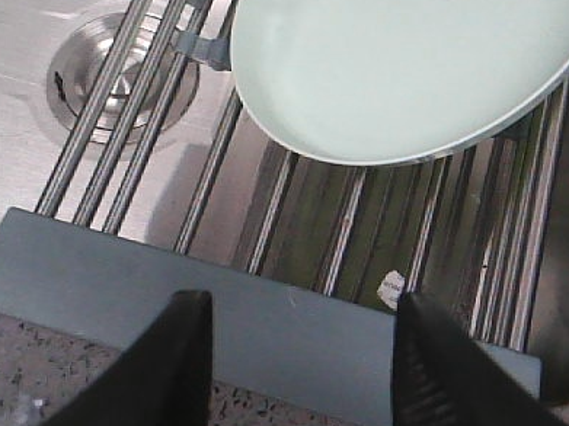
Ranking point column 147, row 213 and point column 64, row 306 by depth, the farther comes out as point column 147, row 213.
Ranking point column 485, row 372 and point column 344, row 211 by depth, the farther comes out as point column 344, row 211.
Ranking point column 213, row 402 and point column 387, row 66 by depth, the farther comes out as point column 387, row 66.
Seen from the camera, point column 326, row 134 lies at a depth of 32 cm.
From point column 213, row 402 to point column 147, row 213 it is 27 cm.
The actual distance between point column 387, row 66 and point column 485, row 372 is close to 26 cm.
